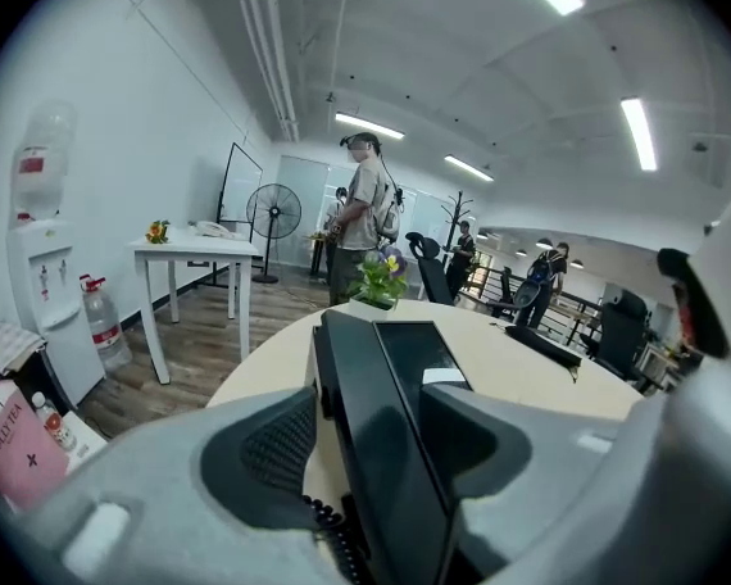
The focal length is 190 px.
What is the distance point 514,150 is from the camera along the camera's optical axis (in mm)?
3122

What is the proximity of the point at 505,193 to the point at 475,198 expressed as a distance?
881mm

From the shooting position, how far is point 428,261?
1067mm

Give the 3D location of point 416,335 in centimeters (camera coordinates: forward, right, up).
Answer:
(16.5, 4.5, -3.8)

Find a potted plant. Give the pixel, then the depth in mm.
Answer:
[378, 279], 298 mm

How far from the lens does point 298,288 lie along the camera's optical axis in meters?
2.868

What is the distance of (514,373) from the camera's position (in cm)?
30.5

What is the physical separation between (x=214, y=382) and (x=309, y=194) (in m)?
4.082

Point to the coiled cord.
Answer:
(327, 521)

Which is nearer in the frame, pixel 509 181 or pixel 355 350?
pixel 355 350

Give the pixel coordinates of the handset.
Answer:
[373, 444]

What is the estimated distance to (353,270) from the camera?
4.834 ft

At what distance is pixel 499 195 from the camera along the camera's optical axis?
4.470 m

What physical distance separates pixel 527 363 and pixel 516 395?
177 millimetres

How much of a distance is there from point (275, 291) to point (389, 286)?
253.8 centimetres

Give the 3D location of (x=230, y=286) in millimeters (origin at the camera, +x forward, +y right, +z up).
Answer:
(1484, -1164, 53)

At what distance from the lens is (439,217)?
479.8 cm

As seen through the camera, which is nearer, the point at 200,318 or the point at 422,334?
the point at 422,334

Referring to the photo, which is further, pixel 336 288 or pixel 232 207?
pixel 232 207

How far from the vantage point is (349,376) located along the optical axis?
0.114 metres
